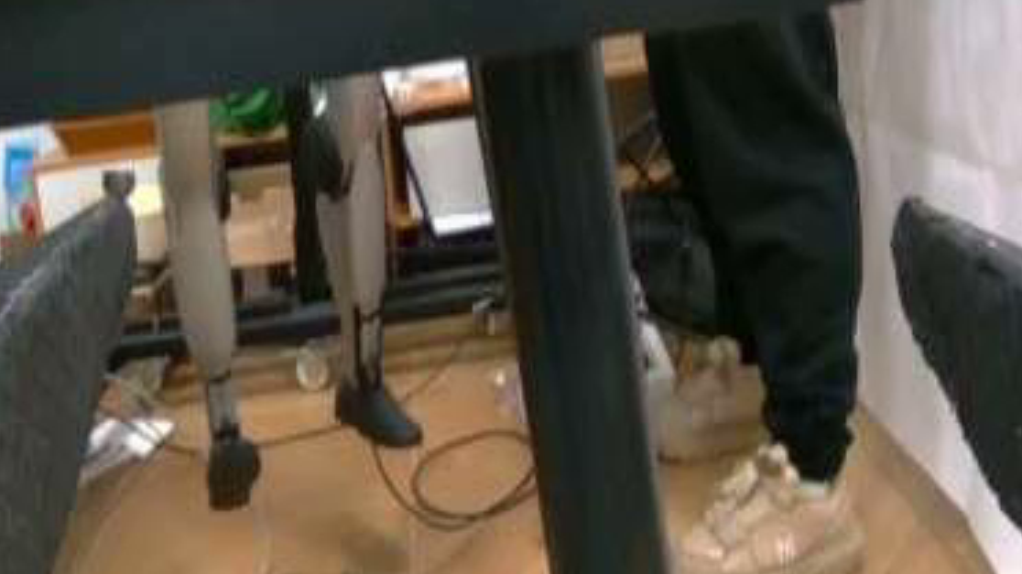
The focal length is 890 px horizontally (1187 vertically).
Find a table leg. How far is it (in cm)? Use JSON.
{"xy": [542, 105], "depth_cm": 30.8}
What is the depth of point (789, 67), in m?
1.161
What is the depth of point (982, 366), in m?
0.105
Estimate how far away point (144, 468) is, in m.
1.787
